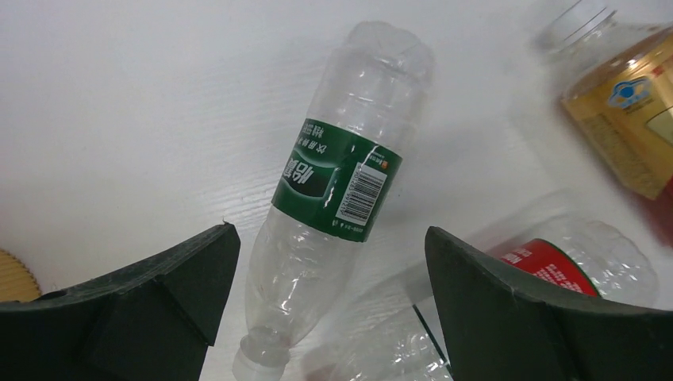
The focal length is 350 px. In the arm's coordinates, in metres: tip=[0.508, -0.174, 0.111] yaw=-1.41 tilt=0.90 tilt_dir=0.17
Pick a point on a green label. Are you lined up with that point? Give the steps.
Green label: pixel (340, 171)
Where the gripper would land if it went straight down: (333, 226)
Offset right in the image ≈ 0.004 m
Offset up in the image ≈ 0.029 m
Image right, in the arm's axes = (cos(yaw), sin(yaw)) = (cos(-1.41), sin(-1.41)) = (0.160, -0.987)
Image up, in the arm's axes = (-sin(yaw), cos(yaw)) = (0.987, 0.160)
Move = offset right × image right + offset up × image up = 0.004 × (0.160, -0.987) + 0.029 × (0.987, 0.160) = (0.029, 0.001) m
Target = tip + move = (0.508, -0.174) + (0.029, 0.001) = (0.537, -0.173) m
Distance to move = √(0.029² + 0.001²) = 0.029 m
Lined up (within 0.02 m)? 0.029 ≥ 0.02, so no
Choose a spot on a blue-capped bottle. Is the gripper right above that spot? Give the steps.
Blue-capped bottle: pixel (363, 118)
Where the gripper would land if it went straight down: (333, 226)
Offset right in the image ≈ 0.015 m
Offset up in the image ≈ 0.056 m
Image right, in the arm's axes = (cos(yaw), sin(yaw)) = (cos(-1.41), sin(-1.41)) = (0.160, -0.987)
Image up, in the arm's axes = (-sin(yaw), cos(yaw)) = (0.987, 0.160)
Move = offset right × image right + offset up × image up = 0.015 × (0.160, -0.987) + 0.056 × (0.987, 0.160) = (0.058, -0.006) m
Target = tip + move = (0.508, -0.174) + (0.058, -0.006) = (0.566, -0.180) m
Distance to move = √(0.058² + (-0.006)²) = 0.058 m
Lined up (within 0.02 m)? 0.058 ≥ 0.02, so no
